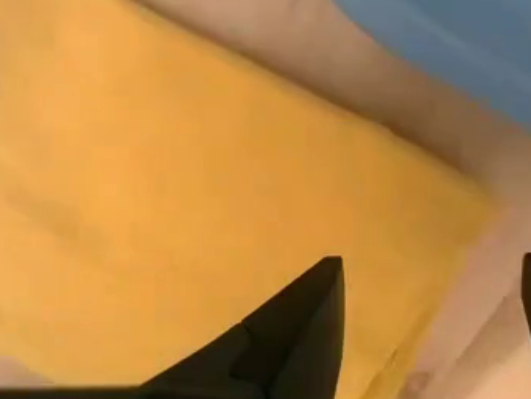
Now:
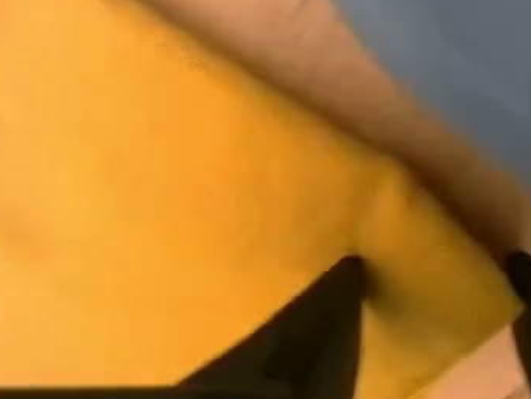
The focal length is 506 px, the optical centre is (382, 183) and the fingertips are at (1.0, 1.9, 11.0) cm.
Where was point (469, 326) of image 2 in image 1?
[454, 239]
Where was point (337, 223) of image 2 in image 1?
[333, 176]
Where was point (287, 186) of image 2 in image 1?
[293, 148]
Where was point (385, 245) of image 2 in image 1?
[375, 188]
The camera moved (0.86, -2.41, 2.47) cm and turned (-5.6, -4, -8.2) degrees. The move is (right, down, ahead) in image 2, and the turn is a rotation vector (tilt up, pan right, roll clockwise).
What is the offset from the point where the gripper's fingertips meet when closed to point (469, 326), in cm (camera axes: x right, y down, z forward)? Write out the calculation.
Same point in image 1: (454, 239)
Lens distortion: small
Without the rotation = (454, 239) rotated by (5.6, 4, 8.2) degrees = (484, 202)
Disparity in y = 202 - 326 = -124 px
Pixels from centre = 202 - 183 = 19 px
Depth = (focal length × move down - pixels from centre × move ahead) / disparity = (506 × (-2.41) - 19 × 2.47) / (-124) = (-1219.46 - 46.93) / (-124) = -1266.39 / (-124) = 10.2 cm
Right of the camera = (x - centre x) × depth / focal length = (469 - 382) × 10.2 / 506 = 1.8 cm
Down from the camera = (y - centre y) × depth / focal length = (326 - 183) × 10.2 / 506 = 2.9 cm
Offset = (right, down, depth) - fingertips = (1.8, 2.9, 10.2) - (1.0, 1.9, 11.0) = (0.8, 1.0, -0.8) cm
Between the fingers? yes
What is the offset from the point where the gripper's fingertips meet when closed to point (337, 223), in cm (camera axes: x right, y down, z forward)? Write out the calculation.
Same point in image 1: (333, 176)
Lens distortion: small
Without the rotation = (333, 176) rotated by (5.6, 4, 8.2) degrees = (373, 122)
Disparity in y = 122 - 223 = -101 px
Pixels from centre = 122 - 183 = -61 px
Depth = (focal length × move down - pixels from centre × move ahead) / disparity = (506 × (-2.41) - (-61) × 2.47) / (-101) = (-1219.46 - (-150.67)) / (-101) = -1068.79 / (-101) = 10.6 cm
Right of the camera = (x - centre x) × depth / focal length = (337 - 382) × 10.6 / 506 = -0.9 cm
Down from the camera = (y - centre y) × depth / focal length = (223 - 183) × 10.6 / 506 = 0.8 cm
Offset = (right, down, depth) - fingertips = (-0.9, 0.8, 10.6) - (1.0, 1.9, 11.0) = (-1.9, -1.1, -0.4) cm
Between the fingers? maybe
